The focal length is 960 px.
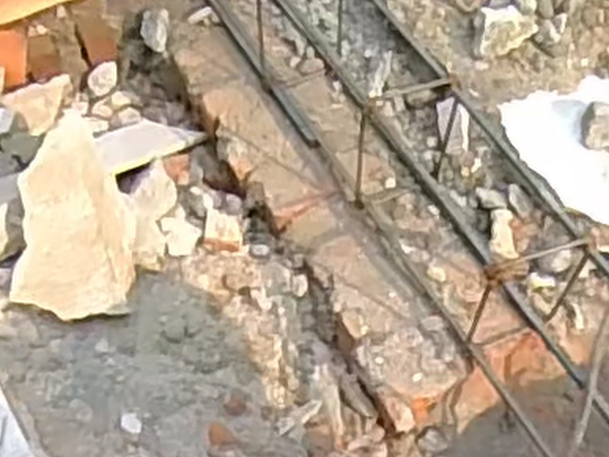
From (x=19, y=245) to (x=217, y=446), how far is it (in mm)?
304

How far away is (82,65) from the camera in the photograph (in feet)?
4.108

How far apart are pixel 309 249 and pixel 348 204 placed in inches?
2.63

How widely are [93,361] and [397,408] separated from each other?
30.3cm

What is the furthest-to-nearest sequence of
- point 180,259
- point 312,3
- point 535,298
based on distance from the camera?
point 312,3, point 180,259, point 535,298

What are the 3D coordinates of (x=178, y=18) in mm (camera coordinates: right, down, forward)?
(-157, -262, 1206)

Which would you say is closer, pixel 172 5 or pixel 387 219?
pixel 387 219

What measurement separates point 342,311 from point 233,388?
134 millimetres

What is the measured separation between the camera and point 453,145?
1.043 metres

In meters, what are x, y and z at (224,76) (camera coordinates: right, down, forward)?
(-0.095, -0.180, 1.148)

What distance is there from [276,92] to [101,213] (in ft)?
0.873

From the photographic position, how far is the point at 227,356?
0.992 metres

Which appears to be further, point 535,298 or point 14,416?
point 535,298

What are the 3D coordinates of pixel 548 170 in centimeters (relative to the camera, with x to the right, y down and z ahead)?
(25.4, -6.0, 99.3)

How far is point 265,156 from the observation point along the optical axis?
3.563 ft

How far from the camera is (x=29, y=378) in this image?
91.7 centimetres

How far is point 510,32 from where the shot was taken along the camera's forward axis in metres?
1.051

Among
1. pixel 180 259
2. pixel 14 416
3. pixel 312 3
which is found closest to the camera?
pixel 14 416

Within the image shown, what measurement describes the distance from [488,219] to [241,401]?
319 millimetres

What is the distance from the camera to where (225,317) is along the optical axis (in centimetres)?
101.8

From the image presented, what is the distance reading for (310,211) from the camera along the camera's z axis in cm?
104.2

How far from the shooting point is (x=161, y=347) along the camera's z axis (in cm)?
98.7
